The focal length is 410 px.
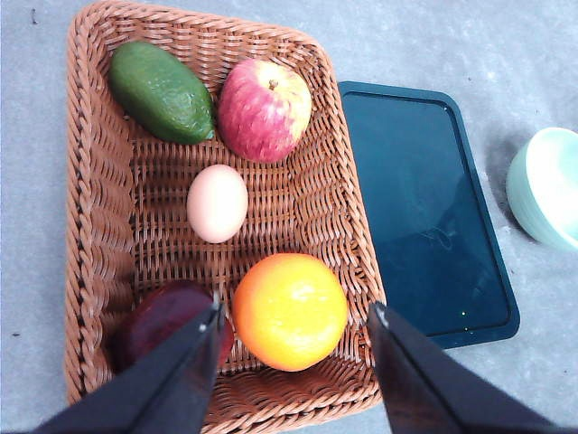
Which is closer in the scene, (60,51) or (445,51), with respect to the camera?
(60,51)

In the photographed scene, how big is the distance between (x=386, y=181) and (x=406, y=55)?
0.580 feet

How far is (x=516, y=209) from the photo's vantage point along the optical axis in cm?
44.4

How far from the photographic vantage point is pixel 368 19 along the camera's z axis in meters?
0.481

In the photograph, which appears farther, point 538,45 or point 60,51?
point 538,45

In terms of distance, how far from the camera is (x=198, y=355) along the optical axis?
0.099 metres

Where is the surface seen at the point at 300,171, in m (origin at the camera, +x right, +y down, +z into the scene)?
(0.000, -0.039, 0.352)

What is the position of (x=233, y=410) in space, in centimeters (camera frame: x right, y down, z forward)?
(-3.9, 11.2, 23.9)

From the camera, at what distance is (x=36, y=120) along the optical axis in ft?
1.014

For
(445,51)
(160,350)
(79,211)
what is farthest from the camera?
(445,51)

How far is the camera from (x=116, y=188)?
0.283 m

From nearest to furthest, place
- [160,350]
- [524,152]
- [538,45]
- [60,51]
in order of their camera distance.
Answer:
1. [160,350]
2. [60,51]
3. [524,152]
4. [538,45]

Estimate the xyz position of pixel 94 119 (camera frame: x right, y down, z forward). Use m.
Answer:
(-0.135, -0.063, 0.270)

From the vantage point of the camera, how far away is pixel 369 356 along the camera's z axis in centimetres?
28.3

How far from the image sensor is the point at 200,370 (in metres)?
0.101

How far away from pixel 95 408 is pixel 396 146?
1.289 ft

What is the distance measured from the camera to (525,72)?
55.5 cm

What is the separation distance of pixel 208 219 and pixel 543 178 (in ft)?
1.375

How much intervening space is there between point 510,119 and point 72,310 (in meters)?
0.510

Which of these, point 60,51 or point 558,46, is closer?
point 60,51

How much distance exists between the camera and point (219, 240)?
0.291m

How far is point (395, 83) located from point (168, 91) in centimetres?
27.1

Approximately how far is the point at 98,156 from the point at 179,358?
0.215 meters
